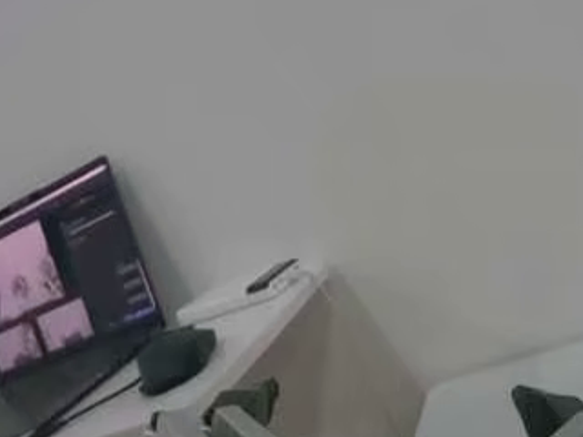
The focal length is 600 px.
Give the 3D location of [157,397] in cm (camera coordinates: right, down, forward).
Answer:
(-11.9, 16.2, 55.5)

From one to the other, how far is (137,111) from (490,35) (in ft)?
1.526

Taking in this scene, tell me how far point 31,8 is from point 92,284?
38.0 centimetres

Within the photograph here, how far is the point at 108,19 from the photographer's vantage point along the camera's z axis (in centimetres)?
81.9

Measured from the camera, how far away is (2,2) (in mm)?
874

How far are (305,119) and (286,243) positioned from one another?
0.163m

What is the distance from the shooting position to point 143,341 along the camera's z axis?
0.777m

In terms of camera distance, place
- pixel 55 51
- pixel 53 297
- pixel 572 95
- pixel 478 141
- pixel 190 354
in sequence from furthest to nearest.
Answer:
1. pixel 53 297
2. pixel 55 51
3. pixel 478 141
4. pixel 572 95
5. pixel 190 354

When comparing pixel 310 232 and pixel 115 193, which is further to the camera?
pixel 115 193

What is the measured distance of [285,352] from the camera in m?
0.838

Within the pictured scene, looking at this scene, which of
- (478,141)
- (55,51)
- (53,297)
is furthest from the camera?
(53,297)

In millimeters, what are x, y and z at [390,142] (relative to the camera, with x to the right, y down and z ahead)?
(120, -90, 713)

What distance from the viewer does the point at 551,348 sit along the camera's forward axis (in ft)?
2.258

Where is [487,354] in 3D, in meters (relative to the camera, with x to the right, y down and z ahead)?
(0.248, 0.171, 0.726)

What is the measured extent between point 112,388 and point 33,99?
17.63 inches

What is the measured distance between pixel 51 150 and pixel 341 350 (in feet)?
1.632

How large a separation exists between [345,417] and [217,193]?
13.98 inches

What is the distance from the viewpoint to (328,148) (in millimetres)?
744

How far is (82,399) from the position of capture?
673 millimetres

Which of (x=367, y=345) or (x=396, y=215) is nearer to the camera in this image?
(x=396, y=215)

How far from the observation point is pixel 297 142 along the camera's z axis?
758 millimetres

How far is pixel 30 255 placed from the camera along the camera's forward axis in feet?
3.080

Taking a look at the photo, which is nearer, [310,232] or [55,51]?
[310,232]
